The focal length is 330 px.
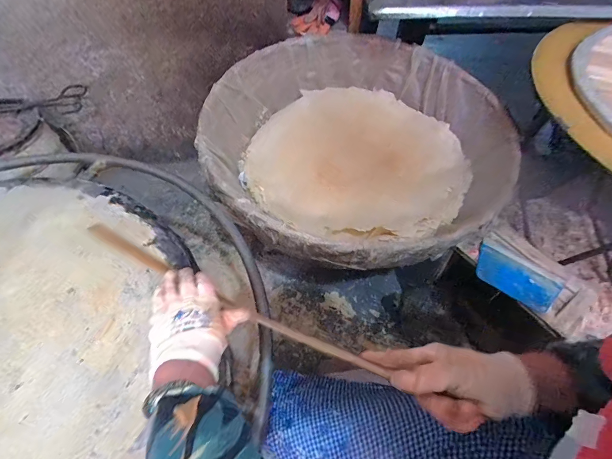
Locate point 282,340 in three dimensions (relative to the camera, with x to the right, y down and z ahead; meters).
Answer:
(-0.067, 0.322, 0.950)

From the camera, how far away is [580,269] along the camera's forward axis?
999mm

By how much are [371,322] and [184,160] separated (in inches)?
39.25

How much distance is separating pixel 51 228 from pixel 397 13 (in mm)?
876

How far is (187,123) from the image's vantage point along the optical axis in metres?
1.265

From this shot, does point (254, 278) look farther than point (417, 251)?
No

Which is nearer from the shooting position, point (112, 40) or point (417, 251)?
point (417, 251)

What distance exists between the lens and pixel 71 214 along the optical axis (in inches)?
21.21

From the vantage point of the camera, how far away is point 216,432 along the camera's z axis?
269 mm

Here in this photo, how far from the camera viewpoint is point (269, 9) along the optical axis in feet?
3.249

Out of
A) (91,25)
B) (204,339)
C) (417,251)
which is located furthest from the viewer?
(91,25)

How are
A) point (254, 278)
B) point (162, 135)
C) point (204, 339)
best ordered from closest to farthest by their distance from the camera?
point (204, 339), point (254, 278), point (162, 135)

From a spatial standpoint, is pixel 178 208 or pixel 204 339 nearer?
pixel 204 339

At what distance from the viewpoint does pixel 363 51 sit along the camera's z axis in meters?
1.031

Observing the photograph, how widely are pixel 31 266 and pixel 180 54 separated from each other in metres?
0.855

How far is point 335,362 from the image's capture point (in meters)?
0.941

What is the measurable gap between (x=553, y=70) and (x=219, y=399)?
1.162 metres

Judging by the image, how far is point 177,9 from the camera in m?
0.962

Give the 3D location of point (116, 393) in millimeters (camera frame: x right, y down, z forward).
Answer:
(-227, 196, 391)

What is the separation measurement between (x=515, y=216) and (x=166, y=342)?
118.7 centimetres

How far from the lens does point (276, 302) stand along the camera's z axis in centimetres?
102.3

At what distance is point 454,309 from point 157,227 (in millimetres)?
800

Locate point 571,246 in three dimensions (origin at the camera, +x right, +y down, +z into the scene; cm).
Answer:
(87.9, 5.8, 108.3)
